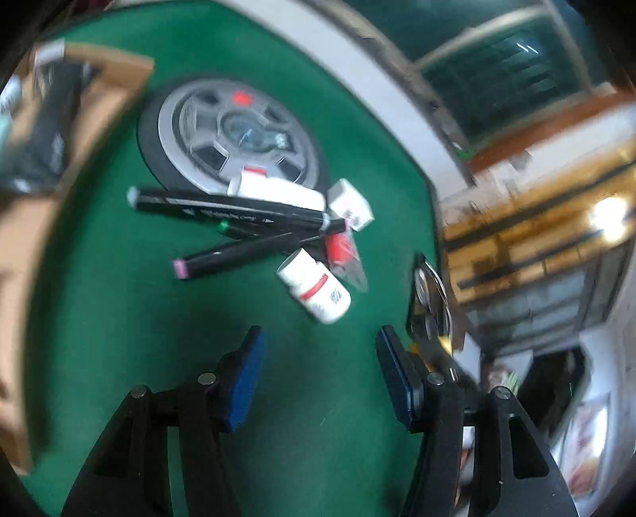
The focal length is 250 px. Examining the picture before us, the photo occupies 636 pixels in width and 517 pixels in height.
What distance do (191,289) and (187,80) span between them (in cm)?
24.1

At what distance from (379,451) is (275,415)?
0.142 m

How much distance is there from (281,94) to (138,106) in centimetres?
21.8

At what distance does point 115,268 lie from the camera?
0.113m

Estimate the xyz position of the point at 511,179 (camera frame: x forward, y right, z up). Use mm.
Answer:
(1068, 1174, 544)

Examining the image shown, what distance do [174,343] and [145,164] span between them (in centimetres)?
13.6

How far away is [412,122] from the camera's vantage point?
3.320ft

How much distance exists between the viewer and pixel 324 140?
0.321 m

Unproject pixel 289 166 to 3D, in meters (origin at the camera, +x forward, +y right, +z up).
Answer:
(0.249, -0.032, 0.112)

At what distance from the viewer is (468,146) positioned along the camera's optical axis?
1.104m

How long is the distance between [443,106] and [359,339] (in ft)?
4.482

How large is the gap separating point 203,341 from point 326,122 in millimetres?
365

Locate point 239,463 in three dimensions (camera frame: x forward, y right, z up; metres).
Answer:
(0.121, -0.054, -0.132)

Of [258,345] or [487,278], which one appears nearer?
[258,345]

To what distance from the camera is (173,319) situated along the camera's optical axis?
0.433 feet

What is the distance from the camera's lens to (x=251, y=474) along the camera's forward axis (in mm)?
122

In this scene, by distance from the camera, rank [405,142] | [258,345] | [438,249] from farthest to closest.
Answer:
[405,142] → [438,249] → [258,345]

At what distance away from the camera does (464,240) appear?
4.554ft

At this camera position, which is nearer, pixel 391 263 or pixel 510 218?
pixel 391 263

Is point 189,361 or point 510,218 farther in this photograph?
point 510,218

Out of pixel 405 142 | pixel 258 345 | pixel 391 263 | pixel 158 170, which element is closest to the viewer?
pixel 258 345

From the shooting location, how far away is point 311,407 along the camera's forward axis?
175mm

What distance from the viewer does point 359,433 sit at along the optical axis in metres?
0.197
